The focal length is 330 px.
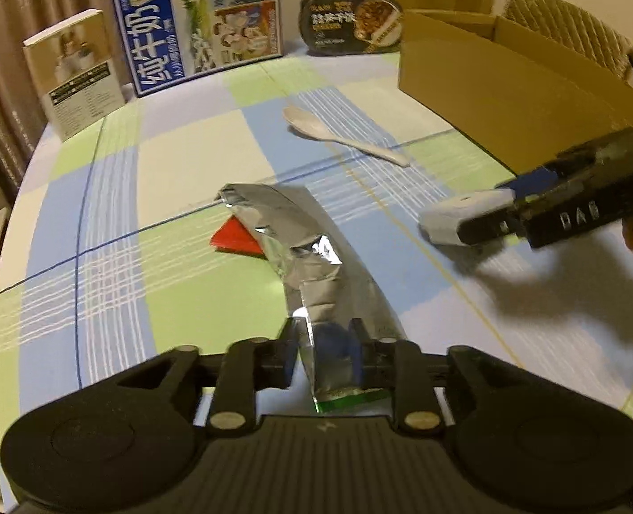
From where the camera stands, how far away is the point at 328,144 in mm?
355

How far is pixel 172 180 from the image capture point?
0.33 m

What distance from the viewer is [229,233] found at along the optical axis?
10.30 inches

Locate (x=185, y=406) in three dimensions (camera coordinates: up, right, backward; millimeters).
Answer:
(-40, -35, -78)

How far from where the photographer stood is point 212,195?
308 millimetres

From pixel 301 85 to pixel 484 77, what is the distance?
0.27m

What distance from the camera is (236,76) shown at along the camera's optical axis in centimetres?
49.2

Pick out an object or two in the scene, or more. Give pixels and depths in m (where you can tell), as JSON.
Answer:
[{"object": "blue milk box", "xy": [198, 24], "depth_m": 0.423}, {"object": "cream carton", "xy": [76, 73], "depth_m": 0.352}, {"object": "silver foil pouch", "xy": [305, 265]}, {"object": "checked tablecloth", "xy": [109, 238], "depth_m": 0.277}, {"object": "black meal tray", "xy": [352, 22], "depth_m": 0.500}]

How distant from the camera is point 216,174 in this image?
32.8 centimetres

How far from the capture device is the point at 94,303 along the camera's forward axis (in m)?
0.23

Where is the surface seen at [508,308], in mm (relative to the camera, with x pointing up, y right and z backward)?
(-40, 145, -220)

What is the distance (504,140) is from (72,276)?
1.520 ft

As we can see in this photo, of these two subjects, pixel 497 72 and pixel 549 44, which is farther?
pixel 549 44

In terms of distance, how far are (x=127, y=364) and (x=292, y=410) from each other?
4.81 inches

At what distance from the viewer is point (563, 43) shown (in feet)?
1.86

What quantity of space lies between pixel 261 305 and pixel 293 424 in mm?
175

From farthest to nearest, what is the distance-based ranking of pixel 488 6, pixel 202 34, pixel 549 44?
pixel 488 6, pixel 202 34, pixel 549 44

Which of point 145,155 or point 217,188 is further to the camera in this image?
point 145,155
